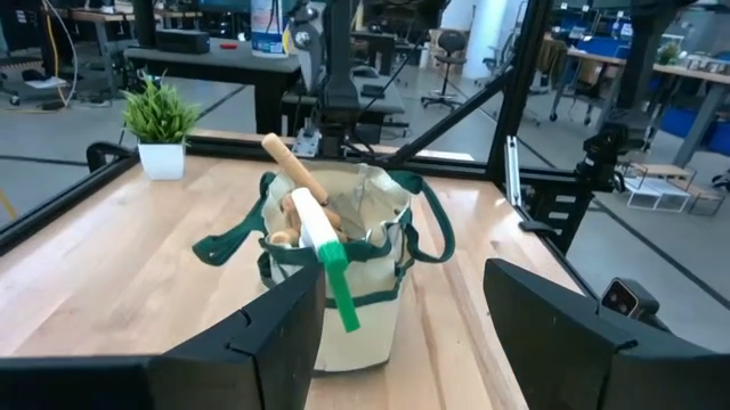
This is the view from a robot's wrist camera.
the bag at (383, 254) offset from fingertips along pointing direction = 14.6 cm
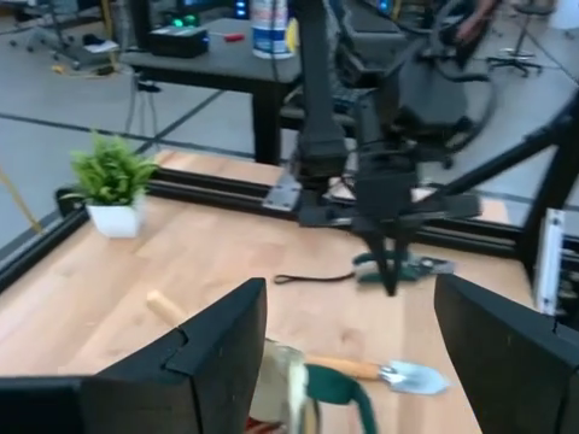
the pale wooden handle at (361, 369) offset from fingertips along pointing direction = 26.7 cm
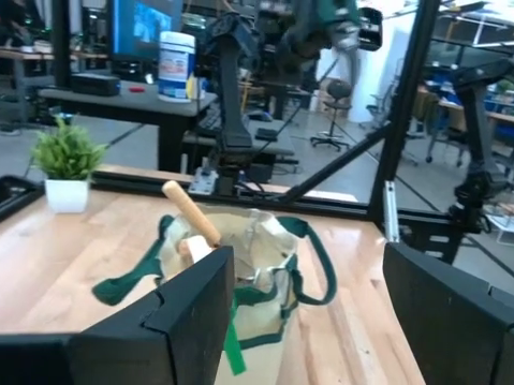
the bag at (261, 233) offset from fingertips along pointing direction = 27.2 cm
